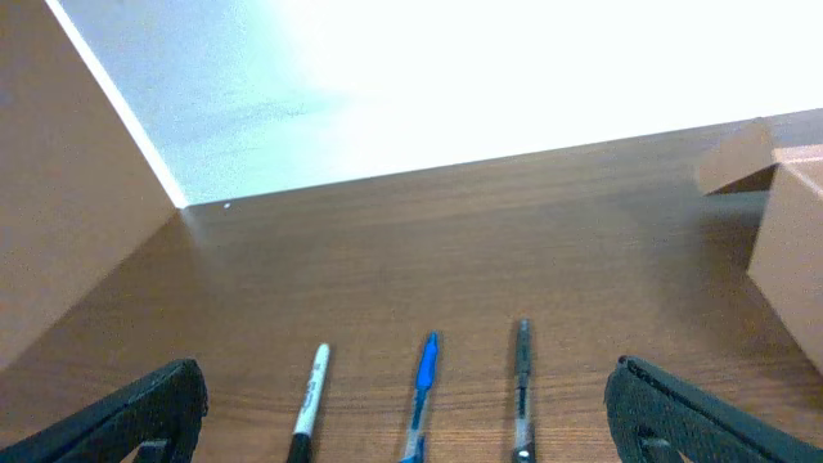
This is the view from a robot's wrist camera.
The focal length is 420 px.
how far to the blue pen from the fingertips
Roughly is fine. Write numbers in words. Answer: eight inches
